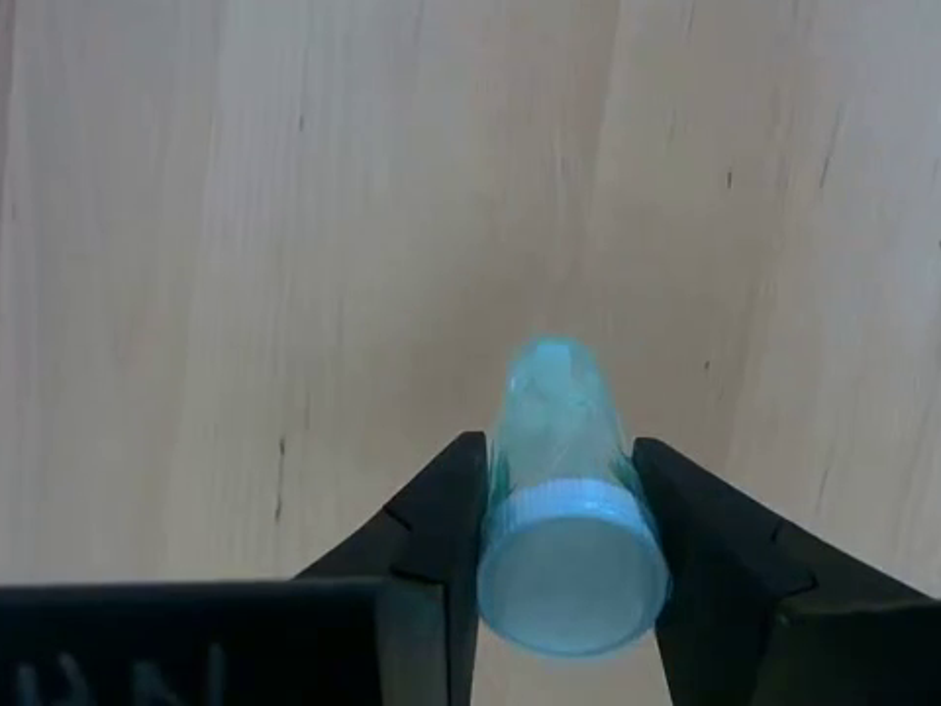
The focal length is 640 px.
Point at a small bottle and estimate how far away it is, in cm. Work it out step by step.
Position in the image: (573, 567)
Endpoints: (489, 498), (643, 498)
Span in pixels = 643 − 489 = 154 px
Real span ≈ 2.1 cm
Distance = focal length × real span ÷ span in pixels = 640 × 2.1 ÷ 154 = 8.7 cm
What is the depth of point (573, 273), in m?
0.158
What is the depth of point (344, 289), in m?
0.157
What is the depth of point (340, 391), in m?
0.159
